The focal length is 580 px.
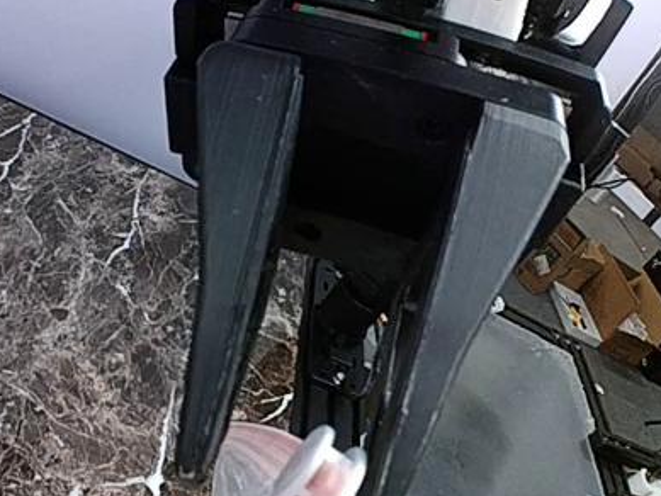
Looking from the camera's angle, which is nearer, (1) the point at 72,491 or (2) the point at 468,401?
(1) the point at 72,491

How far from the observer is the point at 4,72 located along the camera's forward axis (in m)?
0.713

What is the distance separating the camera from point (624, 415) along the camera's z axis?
8.870ft

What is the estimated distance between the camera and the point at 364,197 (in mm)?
148

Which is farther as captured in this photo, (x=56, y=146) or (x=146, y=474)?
(x=56, y=146)

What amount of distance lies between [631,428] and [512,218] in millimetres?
3085

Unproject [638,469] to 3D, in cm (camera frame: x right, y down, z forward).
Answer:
(49.8, 34.9, 80.2)

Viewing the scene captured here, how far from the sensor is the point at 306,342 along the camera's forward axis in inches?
25.22

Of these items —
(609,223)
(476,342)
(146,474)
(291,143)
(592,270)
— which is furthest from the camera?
(609,223)

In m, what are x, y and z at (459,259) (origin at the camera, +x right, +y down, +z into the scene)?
(0.023, 0.002, 0.102)

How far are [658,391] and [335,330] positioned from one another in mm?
3338

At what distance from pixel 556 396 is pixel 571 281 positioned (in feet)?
8.659

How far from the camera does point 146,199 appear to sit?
67.4 cm

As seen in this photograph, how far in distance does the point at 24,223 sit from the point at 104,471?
27.8 centimetres

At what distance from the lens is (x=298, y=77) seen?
11.0 centimetres

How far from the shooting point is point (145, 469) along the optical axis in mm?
425

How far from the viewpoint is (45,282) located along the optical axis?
50.0 centimetres

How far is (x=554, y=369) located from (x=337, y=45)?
911 mm

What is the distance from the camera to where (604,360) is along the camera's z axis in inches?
118.42

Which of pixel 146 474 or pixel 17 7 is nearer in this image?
pixel 146 474

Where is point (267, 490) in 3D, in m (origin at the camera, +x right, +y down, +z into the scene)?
(-0.011, 0.043, 0.098)

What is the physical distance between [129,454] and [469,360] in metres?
0.506

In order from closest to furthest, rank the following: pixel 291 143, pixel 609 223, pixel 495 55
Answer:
1. pixel 291 143
2. pixel 495 55
3. pixel 609 223
